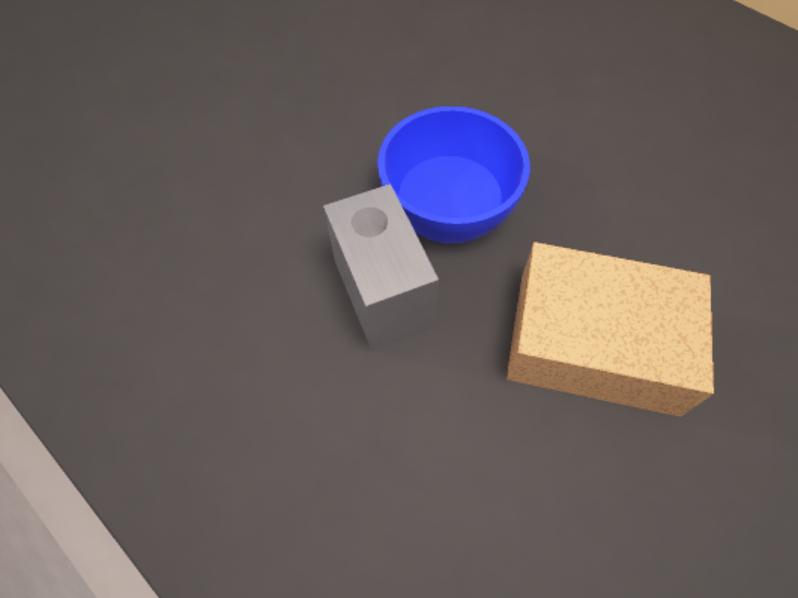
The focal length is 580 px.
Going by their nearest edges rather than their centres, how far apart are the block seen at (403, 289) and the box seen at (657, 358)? 6 centimetres.
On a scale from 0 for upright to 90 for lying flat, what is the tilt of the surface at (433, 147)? 23 deg.
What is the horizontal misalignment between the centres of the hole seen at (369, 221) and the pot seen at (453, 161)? 10 centimetres.
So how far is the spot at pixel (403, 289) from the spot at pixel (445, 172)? 17 centimetres.
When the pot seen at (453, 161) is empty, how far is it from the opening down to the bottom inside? 4 centimetres.
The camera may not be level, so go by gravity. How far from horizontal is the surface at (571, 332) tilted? 0 deg.
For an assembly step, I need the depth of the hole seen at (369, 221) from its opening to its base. 2 centimetres.
